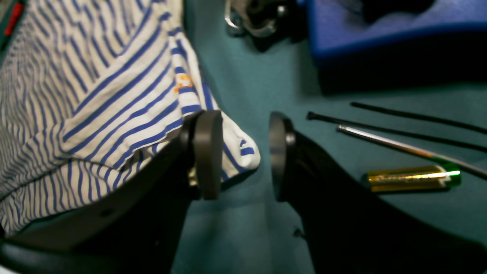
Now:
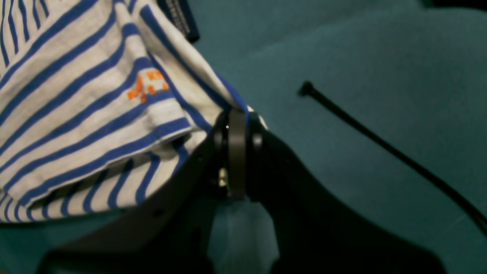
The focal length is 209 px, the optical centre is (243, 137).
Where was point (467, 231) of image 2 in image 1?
out of view
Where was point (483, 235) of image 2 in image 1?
out of view
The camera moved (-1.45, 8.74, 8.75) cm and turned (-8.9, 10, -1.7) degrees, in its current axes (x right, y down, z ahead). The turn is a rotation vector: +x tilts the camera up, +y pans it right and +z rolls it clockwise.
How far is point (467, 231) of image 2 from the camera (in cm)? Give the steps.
Same point in image 1: out of view, so can't triangulate
Estimated depth ≈ 10.7 cm
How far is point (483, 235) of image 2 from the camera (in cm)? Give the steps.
Same point in image 1: out of view, so can't triangulate
Estimated depth ≈ 10.6 cm
